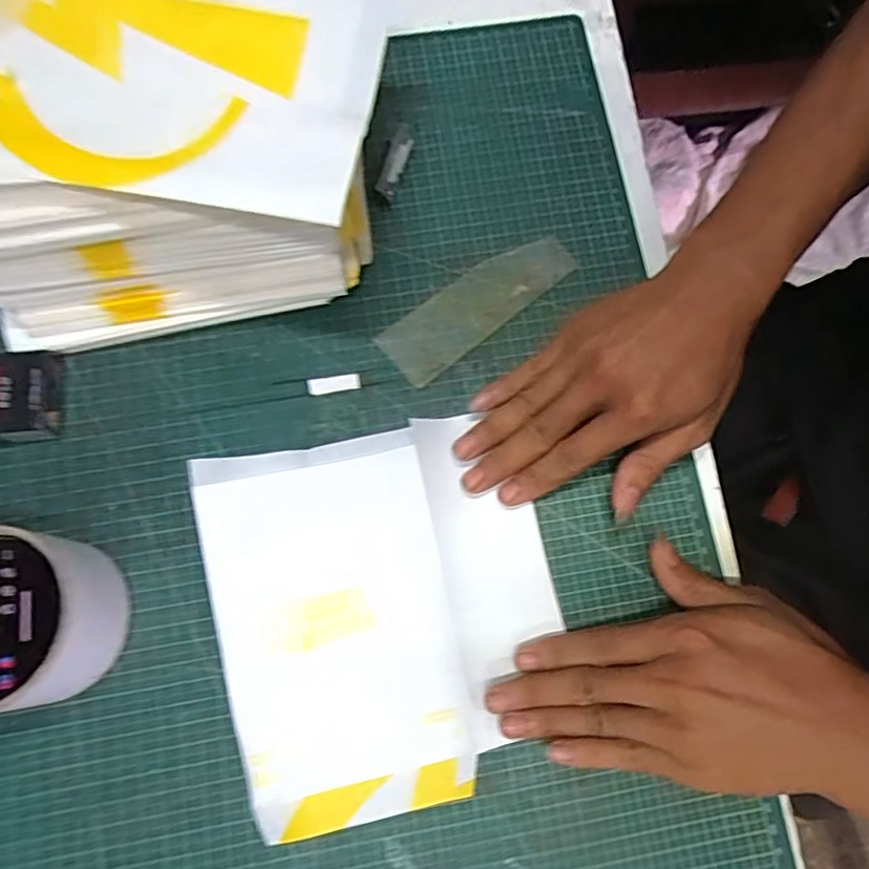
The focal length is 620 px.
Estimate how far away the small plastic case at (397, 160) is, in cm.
37.8
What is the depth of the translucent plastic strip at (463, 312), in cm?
36.4
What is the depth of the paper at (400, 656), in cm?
31.3
